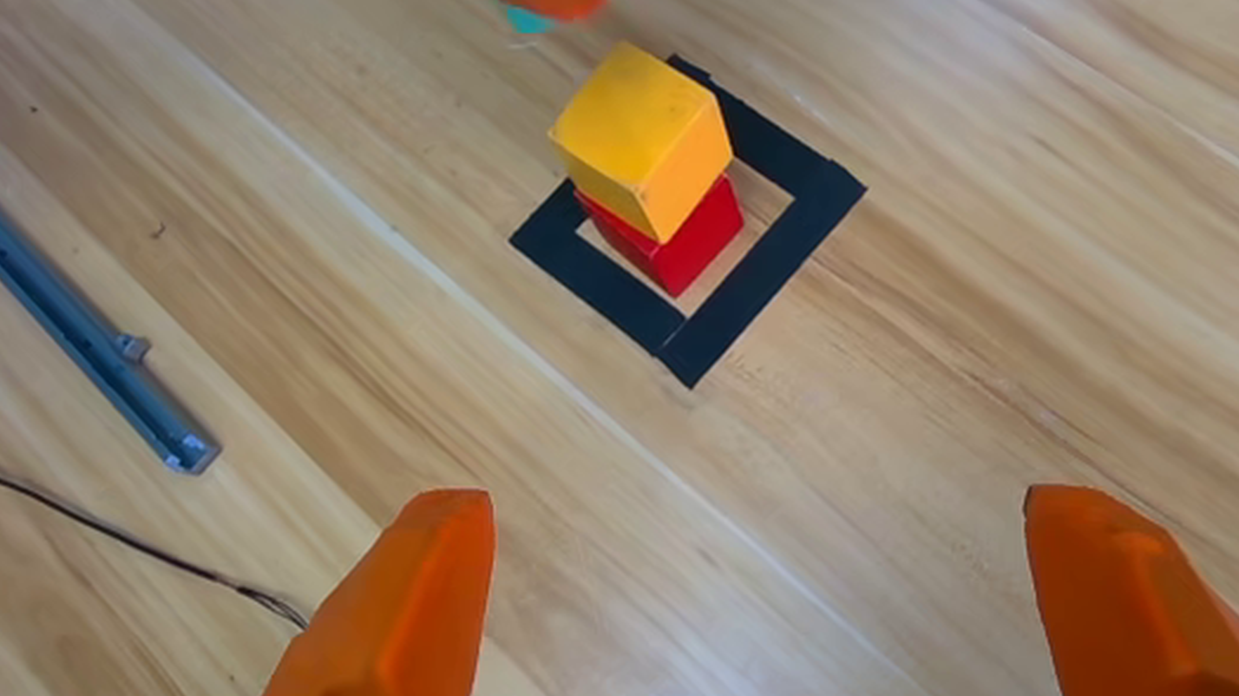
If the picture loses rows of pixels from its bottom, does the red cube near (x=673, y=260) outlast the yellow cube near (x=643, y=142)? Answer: No
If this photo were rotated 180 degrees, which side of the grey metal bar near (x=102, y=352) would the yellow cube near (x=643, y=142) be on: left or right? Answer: Left
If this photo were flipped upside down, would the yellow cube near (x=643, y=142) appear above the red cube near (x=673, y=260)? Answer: No
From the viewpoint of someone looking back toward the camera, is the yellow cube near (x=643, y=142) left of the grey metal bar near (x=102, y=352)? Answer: Yes
